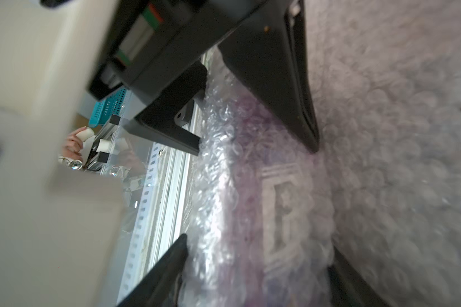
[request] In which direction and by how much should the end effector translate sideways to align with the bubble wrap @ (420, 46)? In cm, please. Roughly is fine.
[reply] right by 8 centimeters
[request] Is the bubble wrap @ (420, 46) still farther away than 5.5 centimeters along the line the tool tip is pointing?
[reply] no
